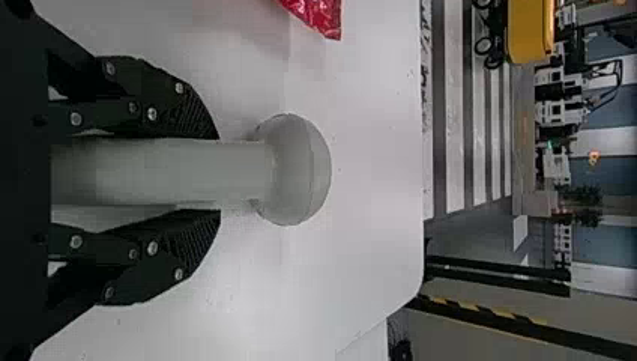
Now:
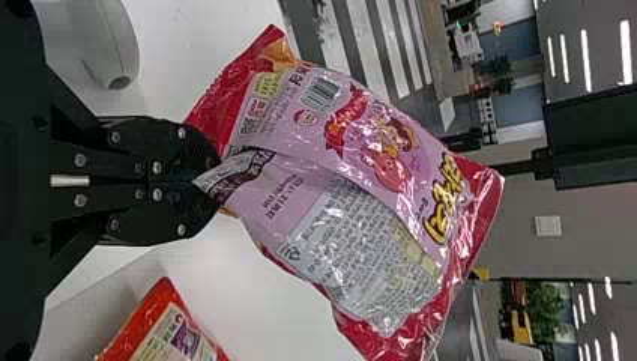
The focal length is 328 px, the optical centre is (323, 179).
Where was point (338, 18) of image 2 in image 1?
[435, 115]
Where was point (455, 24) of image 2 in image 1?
[547, 144]
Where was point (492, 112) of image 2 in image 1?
[569, 241]
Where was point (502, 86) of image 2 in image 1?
[587, 217]
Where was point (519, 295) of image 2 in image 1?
out of view
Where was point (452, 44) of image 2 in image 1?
[540, 162]
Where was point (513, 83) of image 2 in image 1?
[600, 218]
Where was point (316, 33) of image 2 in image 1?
hidden
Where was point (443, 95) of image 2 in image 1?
[520, 211]
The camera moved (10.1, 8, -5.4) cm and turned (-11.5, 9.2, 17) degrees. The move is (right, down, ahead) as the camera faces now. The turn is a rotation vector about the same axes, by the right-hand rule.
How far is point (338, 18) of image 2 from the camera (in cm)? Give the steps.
In image 1: (435, 115)
Lens distortion: small
Corrected for the turn = (435, 115) rotated by (11.5, -9.2, -17) degrees = (351, 23)
Disparity in x = 351 - 338 = 13 px
Pixels from centre = 351 - 323 = 28 px
Depth = (focal length * move right - pixels from centre * move ahead) / disparity = (328 * 10.1 - 28 * (-5.4)) / 13 = (3312.8 - (-151.2)) / 13 = 3464 / 13 = 266.5 cm
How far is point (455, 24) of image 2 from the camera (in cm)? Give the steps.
In image 1: (547, 144)
Lens distortion: small
Corrected for the turn = (547, 144) rotated by (11.5, -9.2, -17) degrees = (460, 26)
Disparity in x = 460 - 455 = 5 px, too small to triangulate
Depth by eye: about 779.7 cm
